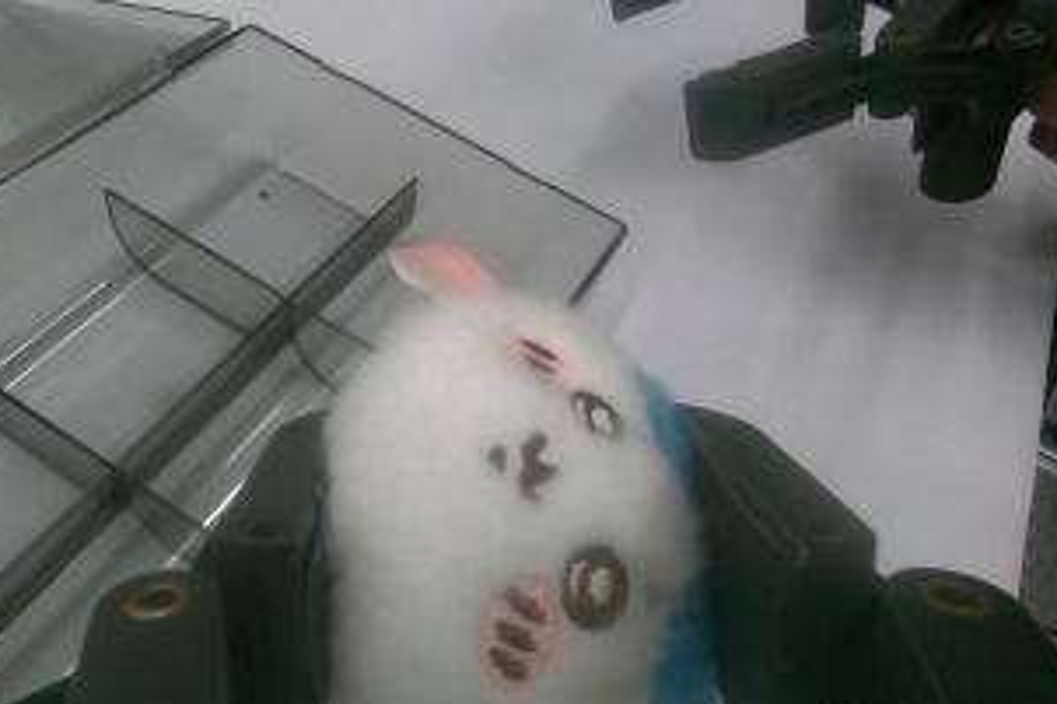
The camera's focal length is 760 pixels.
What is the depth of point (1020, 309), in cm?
28.6
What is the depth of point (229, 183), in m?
0.240
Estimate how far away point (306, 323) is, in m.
0.190
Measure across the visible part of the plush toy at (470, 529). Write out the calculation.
True size ≈ 3.7 cm
Endpoints: (331, 531), (695, 526)
Size in pixels = sqrt((695 - 331)^2 + (531 - 526)^2) = 364 px
